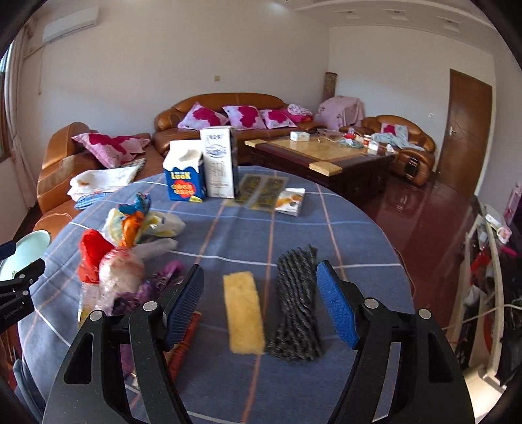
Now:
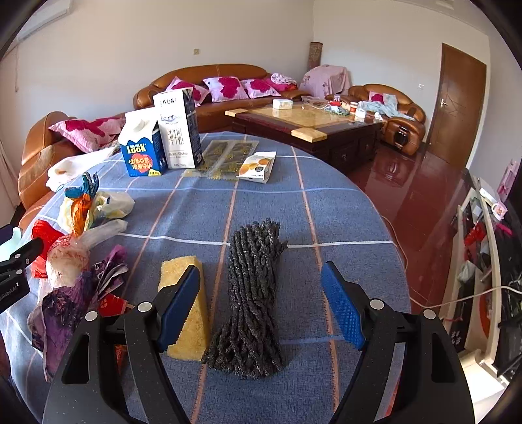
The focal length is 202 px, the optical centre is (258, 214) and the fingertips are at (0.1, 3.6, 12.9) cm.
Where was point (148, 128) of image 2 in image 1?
[194, 158]
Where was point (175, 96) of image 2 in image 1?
[221, 132]
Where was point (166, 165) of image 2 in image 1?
[206, 193]
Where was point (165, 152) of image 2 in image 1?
[207, 181]
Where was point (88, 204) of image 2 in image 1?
[141, 222]
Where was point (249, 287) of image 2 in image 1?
[298, 294]
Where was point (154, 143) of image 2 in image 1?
[199, 173]
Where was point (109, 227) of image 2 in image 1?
[160, 244]
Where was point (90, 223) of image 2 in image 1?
[137, 238]
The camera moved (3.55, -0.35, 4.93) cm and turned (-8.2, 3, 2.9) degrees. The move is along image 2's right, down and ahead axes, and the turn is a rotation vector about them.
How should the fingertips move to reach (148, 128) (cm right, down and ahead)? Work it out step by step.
In image 1: (194, 158)
Lens distortion: too large to triangulate
Estimated depth ≈ 25.3 cm
Right of the camera ≈ -16.6 cm
Down from the camera ≈ -13.0 cm
From the fingertips = (right, down, depth) − fingertips = (-16.6, -13.0, 25.3) − (0.1, 3.6, 12.9) = (-16.7, -16.6, 12.4) cm
Between the fingers? no
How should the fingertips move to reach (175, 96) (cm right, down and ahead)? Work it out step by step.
In image 1: (221, 132)
Lens distortion: too large to triangulate
Estimated depth ≈ 23.3 cm
Right of the camera ≈ -11.8 cm
Down from the camera ≈ -16.7 cm
From the fingertips = (right, down, depth) − fingertips = (-11.8, -16.7, 23.3) − (0.1, 3.6, 12.9) = (-11.9, -20.3, 10.4) cm
Between the fingers? no
